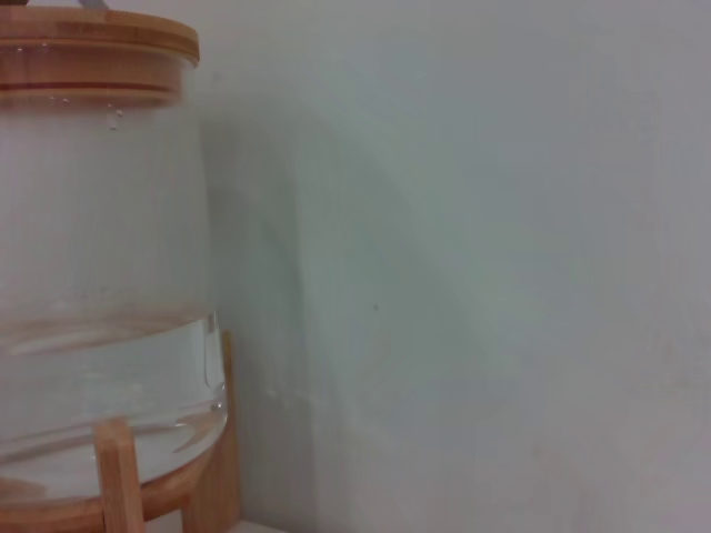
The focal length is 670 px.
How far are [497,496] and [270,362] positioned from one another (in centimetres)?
17.2

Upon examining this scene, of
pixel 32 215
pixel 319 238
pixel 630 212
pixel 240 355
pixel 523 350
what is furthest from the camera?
pixel 240 355

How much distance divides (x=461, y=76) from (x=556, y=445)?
212mm

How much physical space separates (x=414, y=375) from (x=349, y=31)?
0.684 feet

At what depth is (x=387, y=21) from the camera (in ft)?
1.243

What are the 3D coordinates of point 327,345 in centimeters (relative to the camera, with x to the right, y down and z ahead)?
(-2.4, 5.0, 44.1)

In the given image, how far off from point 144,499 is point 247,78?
0.842 feet

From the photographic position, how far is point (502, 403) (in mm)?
391

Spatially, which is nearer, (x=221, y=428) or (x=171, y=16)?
(x=221, y=428)

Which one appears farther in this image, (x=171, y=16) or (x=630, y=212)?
(x=171, y=16)

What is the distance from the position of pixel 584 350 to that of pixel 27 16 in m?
0.305

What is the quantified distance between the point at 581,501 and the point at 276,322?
21.9 cm

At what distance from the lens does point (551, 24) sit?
1.115 ft

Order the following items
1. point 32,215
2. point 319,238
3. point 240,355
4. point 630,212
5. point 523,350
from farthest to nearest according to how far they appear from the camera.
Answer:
point 240,355, point 319,238, point 523,350, point 630,212, point 32,215

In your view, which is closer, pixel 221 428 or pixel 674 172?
pixel 674 172

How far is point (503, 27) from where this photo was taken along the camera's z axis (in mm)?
351

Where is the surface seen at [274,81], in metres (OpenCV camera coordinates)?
(-0.055, -0.117, 0.420)

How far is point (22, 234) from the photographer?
304 mm

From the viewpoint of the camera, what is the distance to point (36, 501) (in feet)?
1.052

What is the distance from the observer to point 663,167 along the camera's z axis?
0.328 metres

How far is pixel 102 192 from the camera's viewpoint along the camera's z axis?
0.317m

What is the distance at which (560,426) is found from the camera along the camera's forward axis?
0.377 metres

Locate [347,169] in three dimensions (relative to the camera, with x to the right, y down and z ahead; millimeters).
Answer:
(-10, -61, 408)
